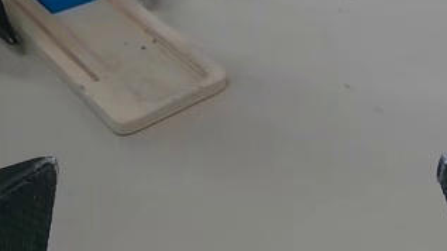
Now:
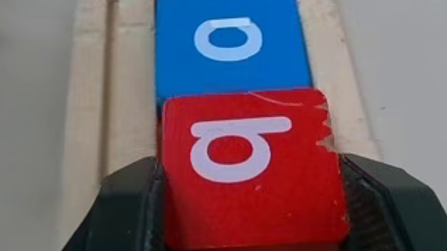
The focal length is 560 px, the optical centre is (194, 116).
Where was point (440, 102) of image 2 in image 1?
[245, 190]
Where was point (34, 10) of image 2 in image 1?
[3, 154]
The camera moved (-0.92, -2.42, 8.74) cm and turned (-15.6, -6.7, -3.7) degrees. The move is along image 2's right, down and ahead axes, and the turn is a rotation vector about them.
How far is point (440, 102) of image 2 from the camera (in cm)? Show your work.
Match in image 1: (245, 190)
Lens distortion: small
Corrected for the turn = (245, 190) rotated by (15.6, 6.7, 3.7) degrees = (312, 42)
Disparity in x = 312 - 440 = -128 px
Pixels from centre = 312 - 194 = 118 px
Depth = (focal length * move right - pixels from centre * move ahead) / disparity = (560 * (-0.92) - 118 * 8.74) / (-128) = (-515.2 - 1031.32) / (-128) = -1546.52 / (-128) = 12.1 cm
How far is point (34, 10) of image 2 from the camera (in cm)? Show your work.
Match in image 1: (3, 154)
Lens distortion: small
Corrected for the turn = (3, 154) rotated by (15.6, 6.7, 3.7) degrees = (74, -9)
Disparity in x = 74 - 34 = 40 px
Pixels from centre = 74 - 194 = -120 px
Depth = (focal length * move right - pixels from centre * move ahead) / disparity = (560 * (-0.92) - (-120) * 8.74) / 40 = (-515.2 - (-1048.8)) / 40 = 533.6 / 40 = 13.3 cm
